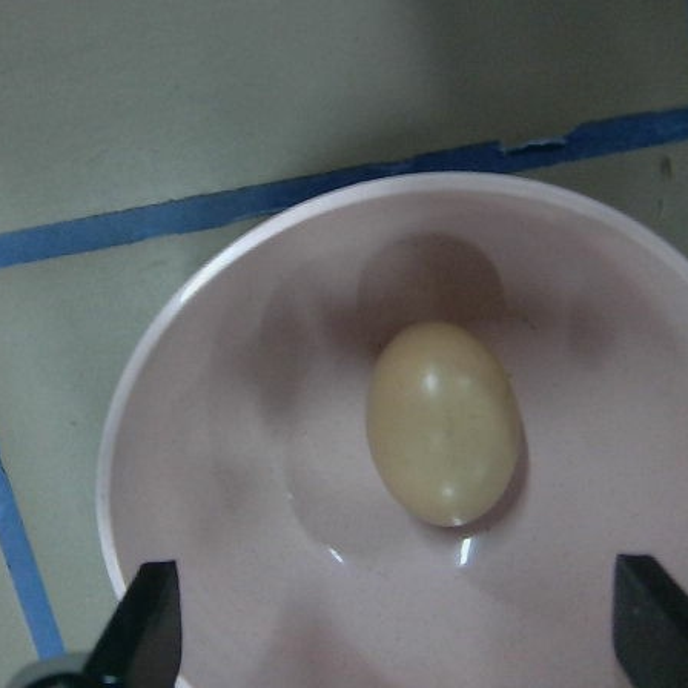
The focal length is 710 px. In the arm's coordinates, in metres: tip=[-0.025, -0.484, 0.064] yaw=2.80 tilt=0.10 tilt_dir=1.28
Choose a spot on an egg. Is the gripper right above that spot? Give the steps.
Egg: at (443, 412)
Where the gripper would land: (379, 494)
Error right in the picture: about 0.016 m
Error up in the picture: about 0.028 m
Picture right, in the arm's axes = (cos(yaw), sin(yaw)) = (cos(2.80), sin(2.80)) = (-0.942, 0.335)
Picture up, in the arm's axes = (-sin(yaw), cos(yaw)) = (-0.335, -0.942)
Move = error right * picture right + error up * picture up = 0.016 * (-0.942, 0.335) + 0.028 * (-0.335, -0.942) = (-0.024, -0.021) m
New position = tip + move = (-0.025, -0.484) + (-0.024, -0.021) = (-0.049, -0.505) m
Distance to move = sqrt((-0.024)^2 + (-0.021)^2) = 0.032 m
Lined up (within 0.02 m)? 0.032 >= 0.02, so no
